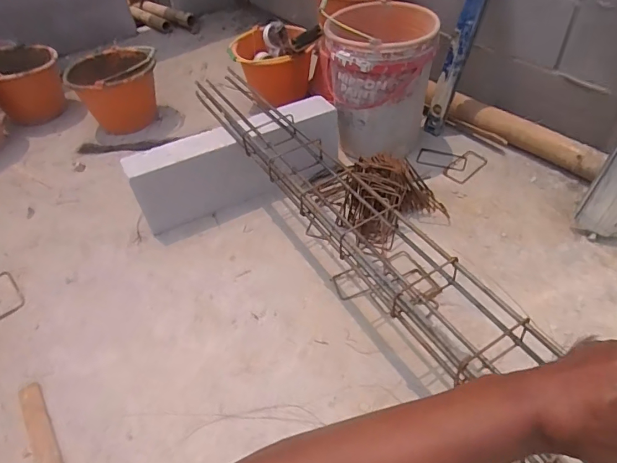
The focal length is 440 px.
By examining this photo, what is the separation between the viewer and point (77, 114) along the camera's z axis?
76.05 inches

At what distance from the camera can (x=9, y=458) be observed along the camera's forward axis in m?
0.851

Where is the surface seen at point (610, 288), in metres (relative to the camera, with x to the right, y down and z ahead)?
(0.728, 0.137, 1.061)

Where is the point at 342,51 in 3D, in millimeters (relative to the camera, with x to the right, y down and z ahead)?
(94, -499, 1222)

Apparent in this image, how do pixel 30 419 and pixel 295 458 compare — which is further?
pixel 30 419

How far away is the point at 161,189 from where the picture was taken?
1193 millimetres

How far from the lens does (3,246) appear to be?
1.282m

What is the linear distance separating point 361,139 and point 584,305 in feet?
2.557

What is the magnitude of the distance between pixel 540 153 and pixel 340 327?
91.3 centimetres

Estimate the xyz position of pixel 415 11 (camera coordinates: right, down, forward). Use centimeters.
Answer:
(31.1, -63.9, 127.9)

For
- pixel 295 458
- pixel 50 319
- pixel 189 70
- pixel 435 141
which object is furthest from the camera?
pixel 189 70

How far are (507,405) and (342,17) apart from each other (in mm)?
1272

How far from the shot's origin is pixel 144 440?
2.817ft

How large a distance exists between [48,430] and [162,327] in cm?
29.2

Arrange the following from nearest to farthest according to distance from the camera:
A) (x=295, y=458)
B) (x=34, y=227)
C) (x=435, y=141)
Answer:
1. (x=295, y=458)
2. (x=34, y=227)
3. (x=435, y=141)

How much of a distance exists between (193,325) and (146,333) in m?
0.111

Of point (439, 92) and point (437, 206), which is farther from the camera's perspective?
point (439, 92)

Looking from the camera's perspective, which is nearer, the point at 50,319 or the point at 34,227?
the point at 50,319

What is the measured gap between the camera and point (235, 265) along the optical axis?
1173 millimetres

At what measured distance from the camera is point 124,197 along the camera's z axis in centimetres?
138.5

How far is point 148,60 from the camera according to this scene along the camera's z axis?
1615mm

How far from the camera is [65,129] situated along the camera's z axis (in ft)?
6.255

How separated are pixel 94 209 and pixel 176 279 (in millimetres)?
452
